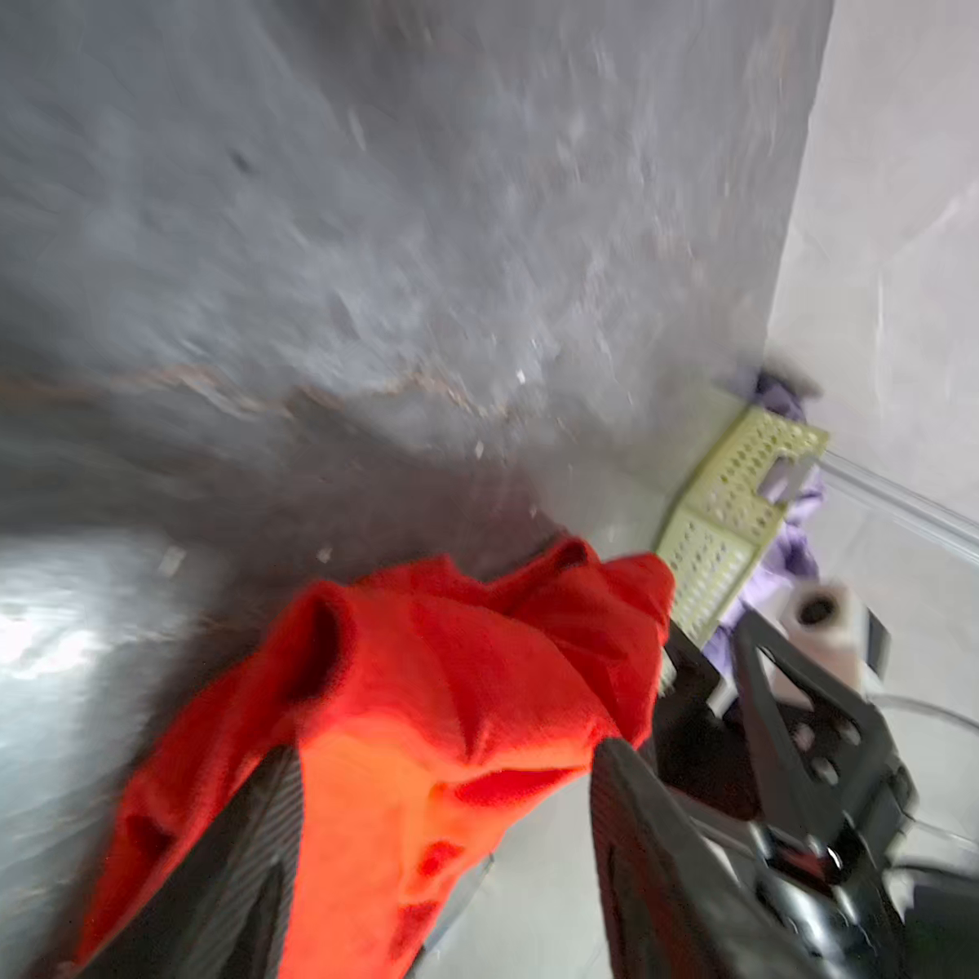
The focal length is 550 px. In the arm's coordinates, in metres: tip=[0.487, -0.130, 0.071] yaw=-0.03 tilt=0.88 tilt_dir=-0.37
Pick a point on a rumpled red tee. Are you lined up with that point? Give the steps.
Rumpled red tee: at (430, 645)
Spot straight below the gripper: (363, 707)
Gap right in the picture: about 0.022 m
Gap up in the picture: about -0.013 m (measured in the arm's xy plane; from this camera angle, the point appears above the landing spot)
Picture right, in the arm's axes = (cos(yaw), sin(yaw)) = (cos(-0.03), sin(-0.03)) = (1.000, -0.030)
Picture up, in the arm's axes = (-sin(yaw), cos(yaw)) = (0.030, 1.000)
Move = gap right * picture right + gap up * picture up = 0.022 * (1.000, -0.030) + (-0.013) * (0.030, 1.000) = (0.022, -0.014) m
New position = tip + move = (0.487, -0.130) + (0.022, -0.014) = (0.509, -0.144) m
Length of the move = sqrt(0.022^2 + (-0.014)^2) = 0.026 m
Lined up (within 0.02 m)? 0.026 >= 0.02, so no
